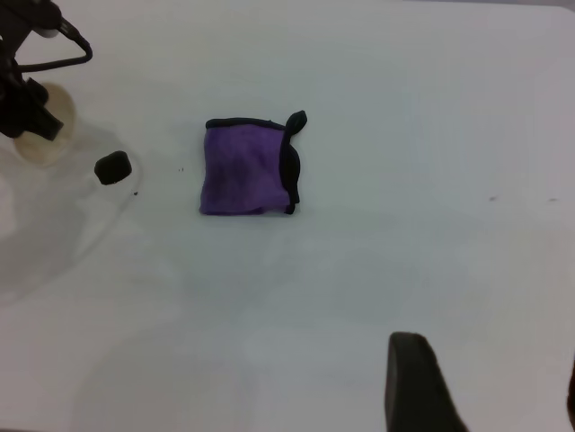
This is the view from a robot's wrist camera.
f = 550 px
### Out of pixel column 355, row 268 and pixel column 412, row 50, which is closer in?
pixel column 355, row 268

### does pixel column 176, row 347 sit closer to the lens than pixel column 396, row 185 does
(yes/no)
yes

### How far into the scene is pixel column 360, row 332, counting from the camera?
497 millimetres

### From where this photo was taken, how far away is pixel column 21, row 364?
488 millimetres

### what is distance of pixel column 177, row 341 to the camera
496 millimetres

